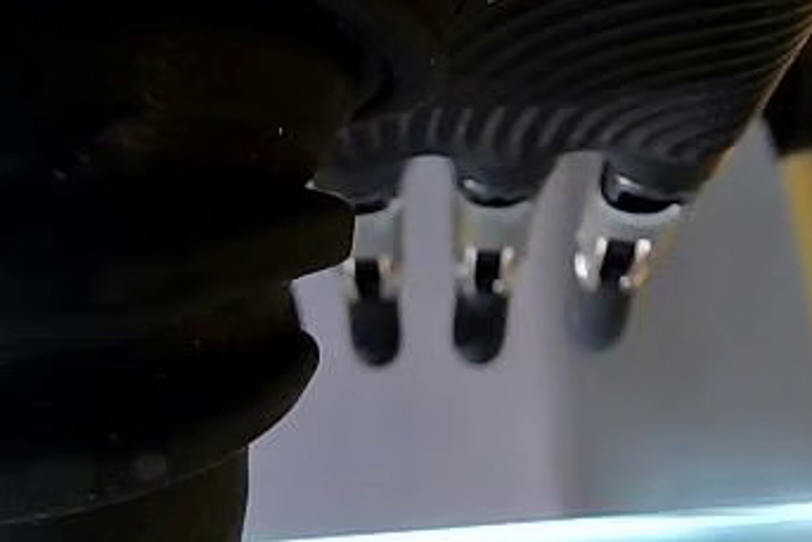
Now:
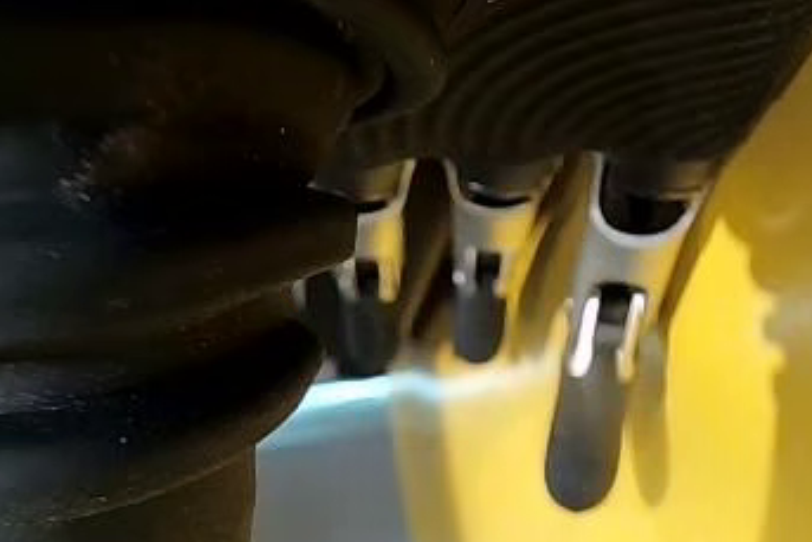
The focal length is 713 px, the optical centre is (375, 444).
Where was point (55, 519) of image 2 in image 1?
on the gripper
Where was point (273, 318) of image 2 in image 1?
on the gripper
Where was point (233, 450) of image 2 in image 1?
on the gripper
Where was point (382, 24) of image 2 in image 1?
on the gripper
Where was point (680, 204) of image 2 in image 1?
on the gripper
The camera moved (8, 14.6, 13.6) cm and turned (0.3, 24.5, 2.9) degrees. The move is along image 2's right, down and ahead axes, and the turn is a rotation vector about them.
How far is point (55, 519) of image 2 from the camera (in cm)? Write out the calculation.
Same point in image 1: it moves with the camera, so can't triangulate
Depth ≈ 6.1 cm
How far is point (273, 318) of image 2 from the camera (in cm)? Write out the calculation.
Same point in image 1: it moves with the camera, so can't triangulate
Depth ≈ 6.7 cm
